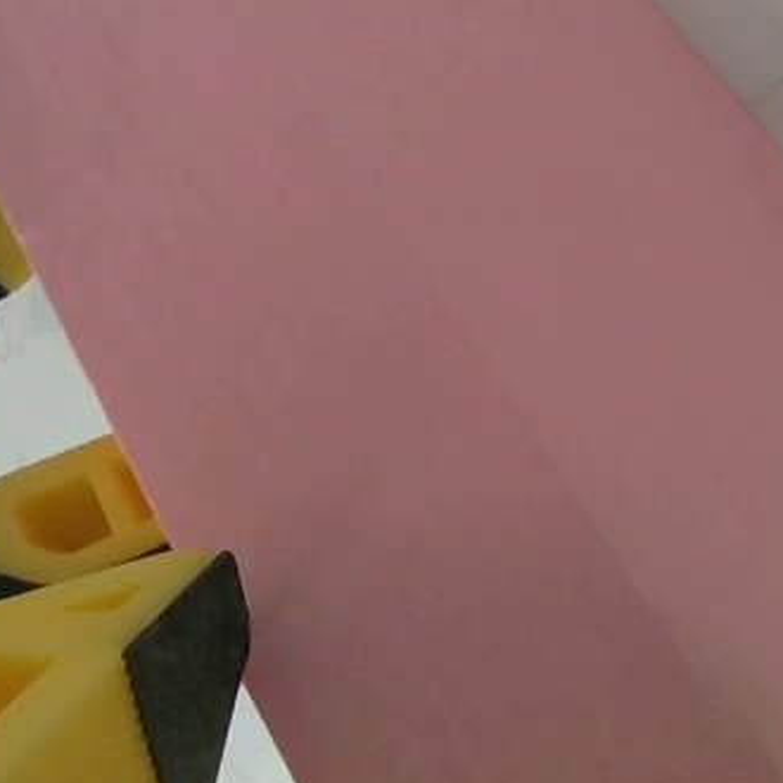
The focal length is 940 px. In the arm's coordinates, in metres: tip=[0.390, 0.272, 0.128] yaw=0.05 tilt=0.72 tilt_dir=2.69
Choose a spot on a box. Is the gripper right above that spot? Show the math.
Box: at (492, 406)
Going straight down, the gripper lands at: (717, 486)
Error right in the image ≈ -0.019 m
Error up in the image ≈ 0.012 m
Image right, in the arm's axes = (cos(yaw), sin(yaw)) = (cos(0.05), sin(0.05)) = (0.999, 0.050)
Image up, in the arm's axes = (-sin(yaw), cos(yaw)) = (-0.050, 0.999)
Move = error right · image right + error up · image up = -0.019 · (0.999, 0.050) + 0.012 · (-0.050, 0.999) = (-0.020, 0.011) m
Goal = tip + move = (0.390, 0.272) + (-0.020, 0.011) = (0.370, 0.283) m
Distance to move = √((-0.020)² + 0.011²) = 0.023 m
Lined up (within 0.02 m)? 0.023 ≥ 0.02, so no
